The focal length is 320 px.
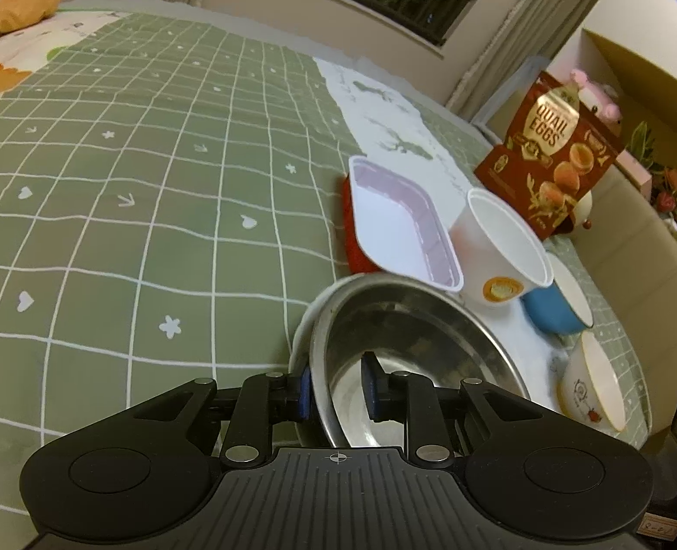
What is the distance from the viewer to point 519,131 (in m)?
0.639

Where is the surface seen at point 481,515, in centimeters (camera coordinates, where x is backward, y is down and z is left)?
(-4.0, 4.1, -2.4)

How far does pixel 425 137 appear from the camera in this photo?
69.4 centimetres

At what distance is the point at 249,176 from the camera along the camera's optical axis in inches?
11.45

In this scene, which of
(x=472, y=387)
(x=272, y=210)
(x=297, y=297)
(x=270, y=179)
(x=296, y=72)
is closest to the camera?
(x=472, y=387)

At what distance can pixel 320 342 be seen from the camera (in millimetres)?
135

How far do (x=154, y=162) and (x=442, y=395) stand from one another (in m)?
0.281

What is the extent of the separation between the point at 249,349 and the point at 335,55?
3.502 feet

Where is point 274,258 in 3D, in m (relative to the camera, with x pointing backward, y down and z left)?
(-0.244, -0.012, 0.048)

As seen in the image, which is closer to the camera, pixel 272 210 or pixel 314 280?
pixel 314 280

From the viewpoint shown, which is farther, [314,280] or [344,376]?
[314,280]

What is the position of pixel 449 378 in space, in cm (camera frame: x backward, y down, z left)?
(-21.2, 7.3, -7.9)

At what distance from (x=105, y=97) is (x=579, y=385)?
65.4 cm

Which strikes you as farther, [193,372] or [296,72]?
[296,72]

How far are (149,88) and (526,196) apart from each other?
2.549 ft

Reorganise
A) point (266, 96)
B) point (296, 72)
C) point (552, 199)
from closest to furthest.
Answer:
point (266, 96)
point (296, 72)
point (552, 199)

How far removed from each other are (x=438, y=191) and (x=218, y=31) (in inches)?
26.26

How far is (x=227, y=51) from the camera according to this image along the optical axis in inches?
20.38

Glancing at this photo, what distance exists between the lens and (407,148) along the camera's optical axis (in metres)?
0.577

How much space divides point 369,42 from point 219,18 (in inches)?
52.76

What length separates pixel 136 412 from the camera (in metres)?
0.067

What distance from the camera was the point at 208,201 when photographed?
0.246 m

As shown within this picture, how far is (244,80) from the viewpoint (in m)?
0.449
